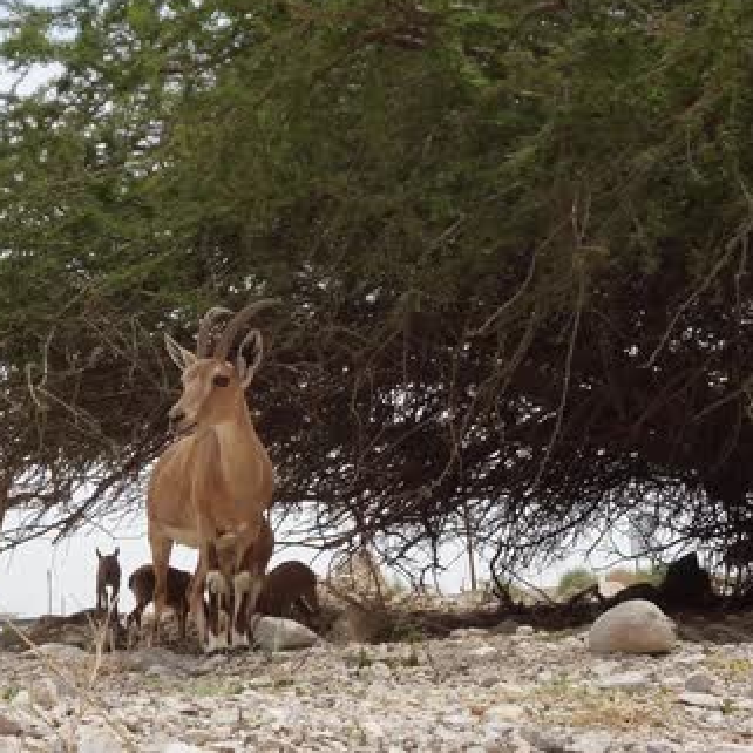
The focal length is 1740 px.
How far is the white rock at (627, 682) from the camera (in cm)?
608.4
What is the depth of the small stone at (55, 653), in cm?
826.6
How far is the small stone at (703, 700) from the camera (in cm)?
568.4
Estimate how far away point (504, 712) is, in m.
5.516
